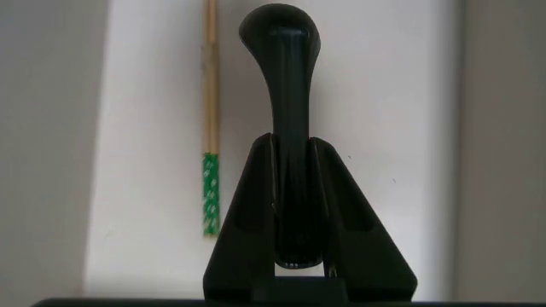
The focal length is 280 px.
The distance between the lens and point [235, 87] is 25.7cm.
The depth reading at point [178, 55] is 25.8cm.
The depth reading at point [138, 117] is 25.6cm.
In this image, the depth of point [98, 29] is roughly 24.5cm.
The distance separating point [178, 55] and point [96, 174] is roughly 13.2cm.
